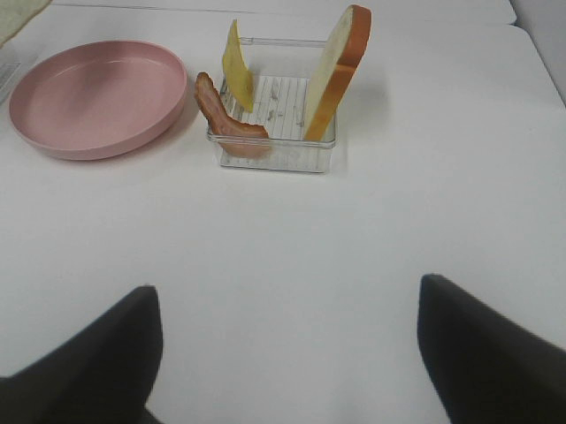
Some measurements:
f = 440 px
Operator: Which side of the gripper, left or right, faces toward the bread at 345,49 in the camera image?
Robot: right
Operator: If the bacon strip at 223,124 and the bread at 345,49 were accidentally swapped, on which side of the bacon strip at 223,124 would the bread at 345,49 then be, left or right?
Robot: left
